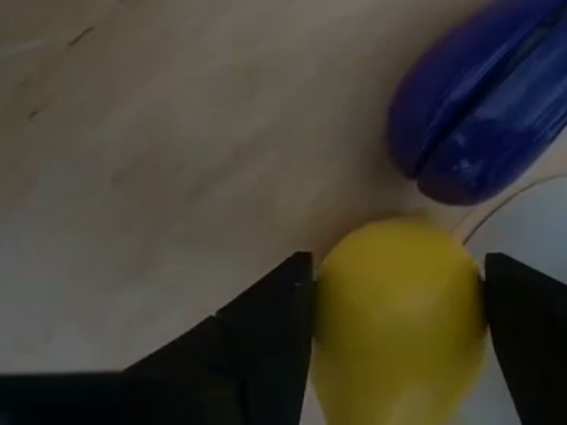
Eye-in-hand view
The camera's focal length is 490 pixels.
The segment joining the surface at (203, 289) and the purple eggplant located at (510, 77) has a length of 3.3 inches.
The depth of the purple eggplant located at (510, 77) is 3.5 inches.
The surface at (292, 312) is at a depth of 3.2 inches.
The distance from the camera to the surface at (203, 289) is 4.8 inches.
The surface at (342, 415) and the surface at (292, 312) are 1.1 inches apart.
Straight-line distance, the surface at (449, 393) to the surface at (404, 46): 3.0 inches.
